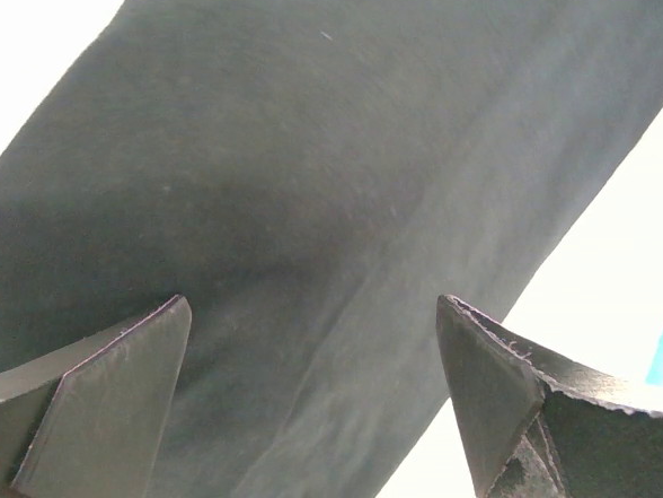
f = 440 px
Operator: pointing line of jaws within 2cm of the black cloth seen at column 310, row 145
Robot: No
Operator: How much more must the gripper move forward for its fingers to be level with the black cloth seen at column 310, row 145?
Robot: 4.3cm
